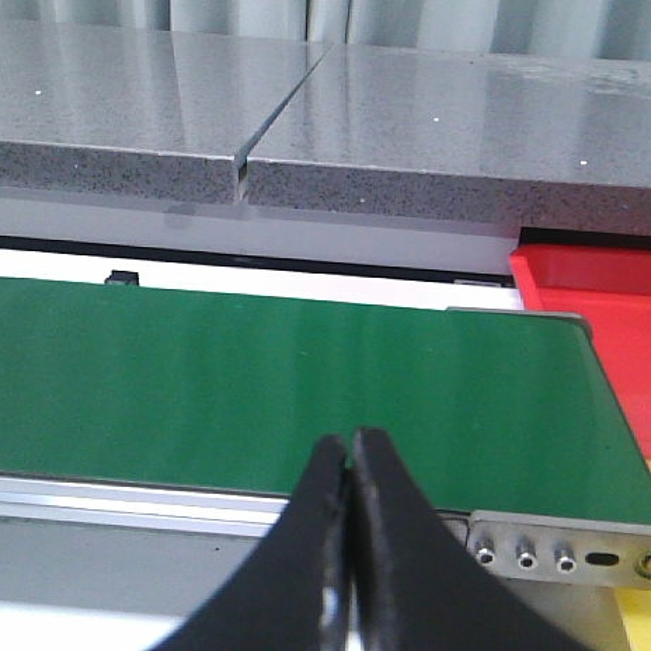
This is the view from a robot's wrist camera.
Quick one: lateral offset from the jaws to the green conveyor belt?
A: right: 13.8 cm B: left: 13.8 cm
B: left: 13.8 cm

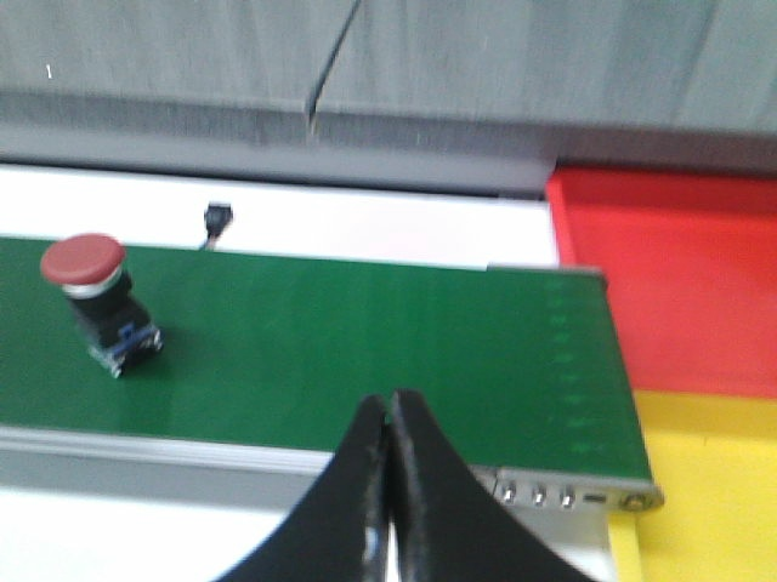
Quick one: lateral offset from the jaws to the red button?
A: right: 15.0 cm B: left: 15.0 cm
B: left: 15.0 cm

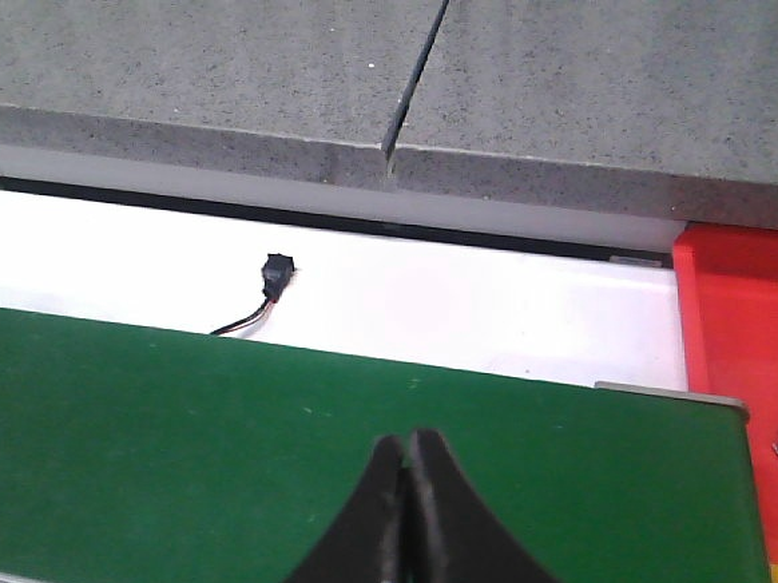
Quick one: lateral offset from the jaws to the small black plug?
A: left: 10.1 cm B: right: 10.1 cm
A: left: 10.1 cm

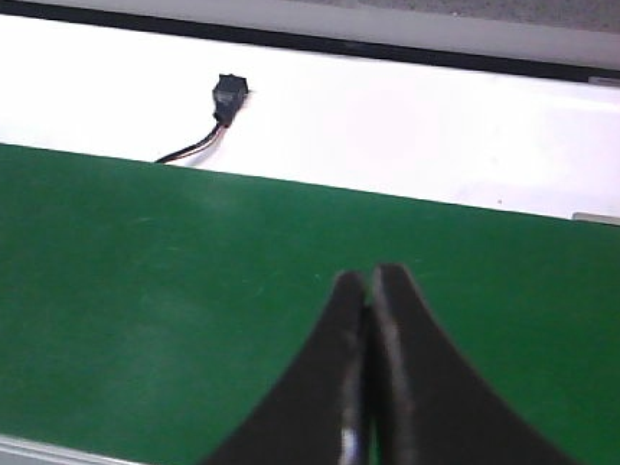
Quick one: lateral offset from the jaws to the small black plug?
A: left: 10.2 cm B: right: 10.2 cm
A: left: 10.2 cm

